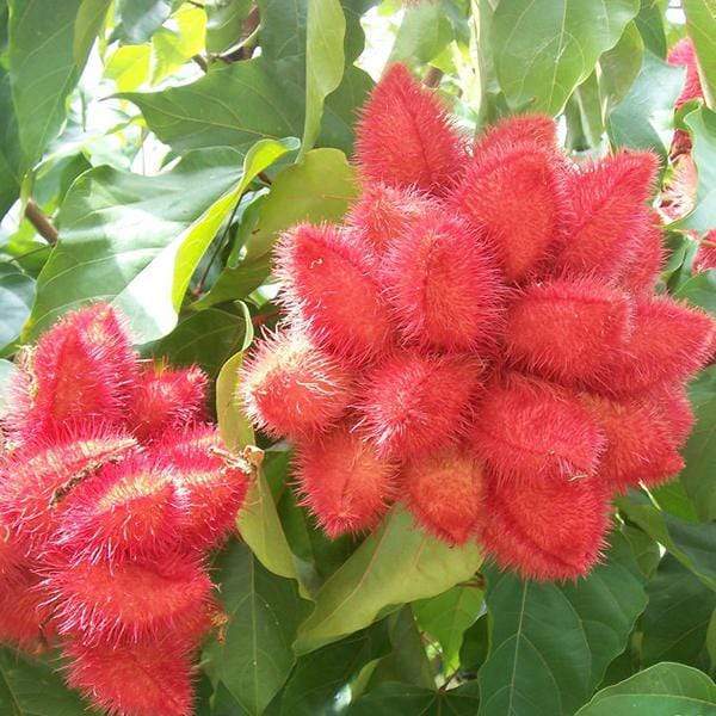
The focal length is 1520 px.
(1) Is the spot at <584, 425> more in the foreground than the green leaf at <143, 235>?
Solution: yes
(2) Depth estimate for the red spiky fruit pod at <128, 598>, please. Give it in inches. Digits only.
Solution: 16.8
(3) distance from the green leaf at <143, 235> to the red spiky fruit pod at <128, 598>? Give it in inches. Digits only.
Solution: 5.8
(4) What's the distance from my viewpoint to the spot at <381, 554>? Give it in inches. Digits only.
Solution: 19.6
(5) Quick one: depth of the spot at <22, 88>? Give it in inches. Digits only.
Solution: 22.8
